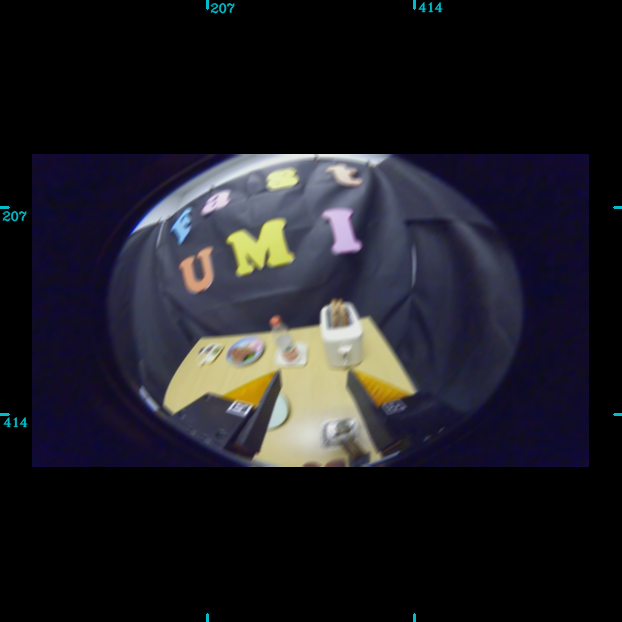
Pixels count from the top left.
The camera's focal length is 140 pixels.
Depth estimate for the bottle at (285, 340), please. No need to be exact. 0.44 m
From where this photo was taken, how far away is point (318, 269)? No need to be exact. 0.71 m
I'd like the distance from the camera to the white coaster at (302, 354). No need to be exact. 0.55 m
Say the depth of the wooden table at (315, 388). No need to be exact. 0.39 m
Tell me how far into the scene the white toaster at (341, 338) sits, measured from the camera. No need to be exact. 0.38 m
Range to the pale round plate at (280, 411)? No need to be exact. 0.31 m
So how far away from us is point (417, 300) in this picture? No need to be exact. 0.65 m
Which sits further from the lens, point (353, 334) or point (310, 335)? Point (310, 335)
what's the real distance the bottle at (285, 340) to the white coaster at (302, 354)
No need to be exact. 0.15 m
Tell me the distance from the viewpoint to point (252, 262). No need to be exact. 0.68 m
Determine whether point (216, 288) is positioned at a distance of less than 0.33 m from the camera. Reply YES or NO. NO
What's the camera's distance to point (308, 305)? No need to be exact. 0.81 m
